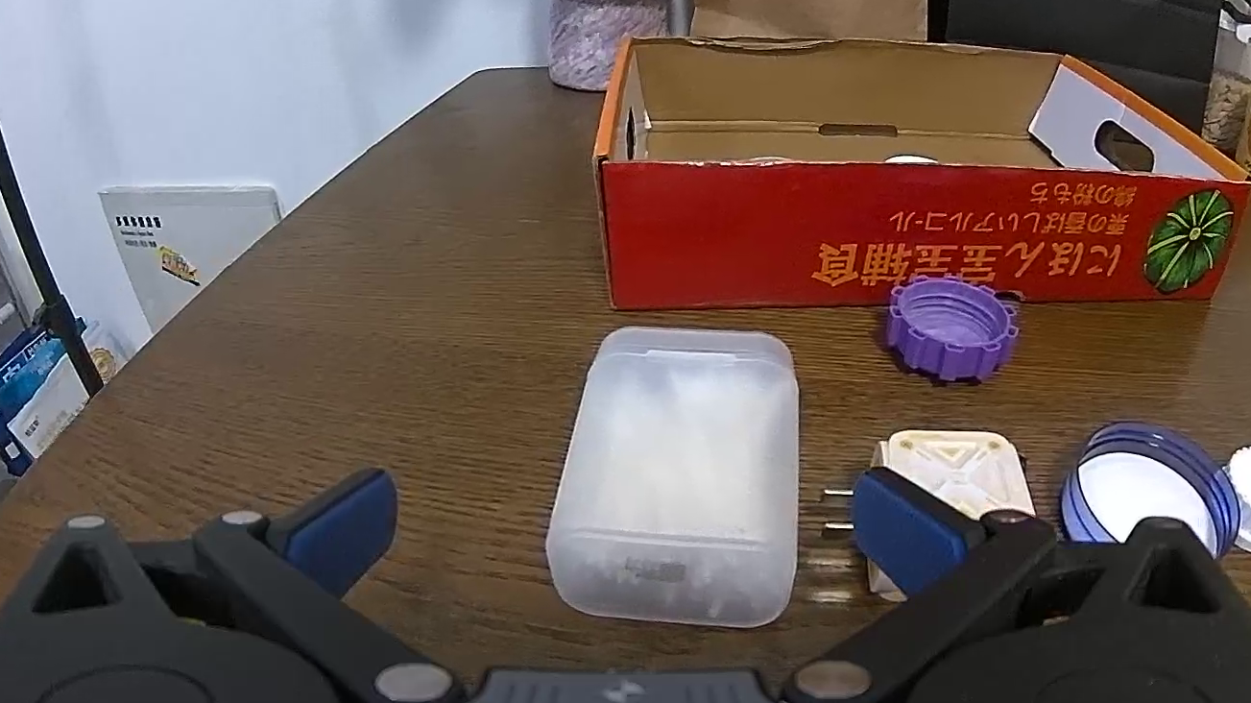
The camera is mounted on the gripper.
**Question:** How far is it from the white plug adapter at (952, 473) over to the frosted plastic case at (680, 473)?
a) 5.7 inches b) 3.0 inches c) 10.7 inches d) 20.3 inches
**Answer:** b)

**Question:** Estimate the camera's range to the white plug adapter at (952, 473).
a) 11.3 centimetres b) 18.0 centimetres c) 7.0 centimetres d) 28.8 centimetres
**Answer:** b)

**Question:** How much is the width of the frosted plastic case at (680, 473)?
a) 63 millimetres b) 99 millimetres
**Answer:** a)

